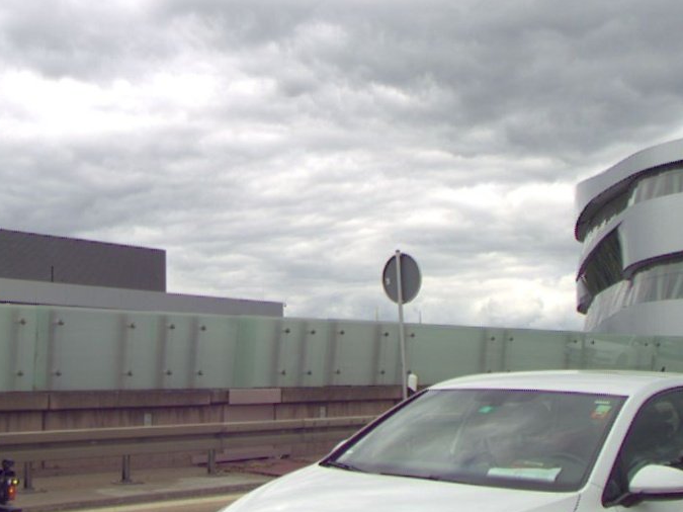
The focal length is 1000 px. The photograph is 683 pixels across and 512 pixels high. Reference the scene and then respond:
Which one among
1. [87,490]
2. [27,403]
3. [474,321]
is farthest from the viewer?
[474,321]

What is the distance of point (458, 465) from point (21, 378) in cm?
817

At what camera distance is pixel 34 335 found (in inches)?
458

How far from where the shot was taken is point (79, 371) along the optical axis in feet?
39.8

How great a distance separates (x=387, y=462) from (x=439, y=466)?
345 mm

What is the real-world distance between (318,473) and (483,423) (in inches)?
63.8

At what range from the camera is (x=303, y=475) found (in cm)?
490

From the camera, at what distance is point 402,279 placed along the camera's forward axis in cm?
1556

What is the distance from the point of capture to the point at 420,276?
15.4m

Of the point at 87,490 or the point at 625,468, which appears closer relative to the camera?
the point at 625,468

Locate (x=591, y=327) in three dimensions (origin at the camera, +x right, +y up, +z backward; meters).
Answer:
(5.04, -1.45, -21.45)

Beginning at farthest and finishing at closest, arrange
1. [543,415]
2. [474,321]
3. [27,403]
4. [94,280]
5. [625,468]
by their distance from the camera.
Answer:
[94,280] > [474,321] > [27,403] > [543,415] > [625,468]

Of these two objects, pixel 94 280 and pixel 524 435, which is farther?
pixel 94 280

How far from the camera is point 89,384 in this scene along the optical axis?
40.3ft

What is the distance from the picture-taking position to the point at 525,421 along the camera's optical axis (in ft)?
19.2

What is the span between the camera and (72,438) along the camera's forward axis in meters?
10.6

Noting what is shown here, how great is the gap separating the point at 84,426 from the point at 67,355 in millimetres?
1678

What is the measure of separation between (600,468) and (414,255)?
36.3 feet

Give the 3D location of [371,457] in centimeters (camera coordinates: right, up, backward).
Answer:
(15, -98, -505)

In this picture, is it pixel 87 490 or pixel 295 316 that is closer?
pixel 87 490

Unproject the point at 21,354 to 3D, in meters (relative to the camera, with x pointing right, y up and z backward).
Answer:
(-3.80, -1.11, -11.54)

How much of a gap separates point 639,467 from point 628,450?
0.27 ft

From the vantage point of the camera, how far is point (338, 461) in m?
5.09
